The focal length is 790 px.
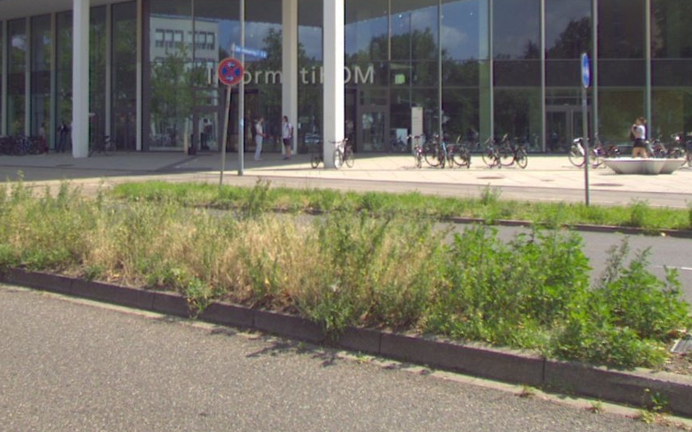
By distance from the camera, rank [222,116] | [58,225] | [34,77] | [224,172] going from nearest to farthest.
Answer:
[58,225] → [224,172] → [222,116] → [34,77]

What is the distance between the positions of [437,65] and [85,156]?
1790 cm

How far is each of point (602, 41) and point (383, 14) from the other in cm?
1159

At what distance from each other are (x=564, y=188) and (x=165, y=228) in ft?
48.0

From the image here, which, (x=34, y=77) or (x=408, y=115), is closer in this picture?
(x=408, y=115)

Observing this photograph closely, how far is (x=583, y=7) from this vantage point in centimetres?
3998

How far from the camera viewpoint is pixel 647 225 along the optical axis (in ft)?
42.2

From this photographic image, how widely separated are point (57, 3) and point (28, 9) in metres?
3.01

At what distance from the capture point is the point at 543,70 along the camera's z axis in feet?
131

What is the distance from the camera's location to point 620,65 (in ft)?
132

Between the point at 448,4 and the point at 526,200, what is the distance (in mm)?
26537

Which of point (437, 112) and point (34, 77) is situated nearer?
point (437, 112)

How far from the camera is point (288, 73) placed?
38.2 metres

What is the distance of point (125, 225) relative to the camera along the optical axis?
772cm

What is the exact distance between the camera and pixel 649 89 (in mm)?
40050

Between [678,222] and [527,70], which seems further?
[527,70]

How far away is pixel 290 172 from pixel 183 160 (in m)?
9.91

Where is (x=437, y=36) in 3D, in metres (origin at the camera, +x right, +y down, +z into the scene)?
(4.52, -8.70, 39.61)

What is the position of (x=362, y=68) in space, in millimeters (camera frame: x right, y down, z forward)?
(790, -7203, 39689)

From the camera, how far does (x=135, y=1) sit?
3868 cm

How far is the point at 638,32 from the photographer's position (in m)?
40.1

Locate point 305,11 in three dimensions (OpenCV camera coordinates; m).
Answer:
(-2.24, -10.96, 42.79)

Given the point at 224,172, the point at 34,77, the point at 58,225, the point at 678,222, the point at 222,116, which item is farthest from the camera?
the point at 34,77
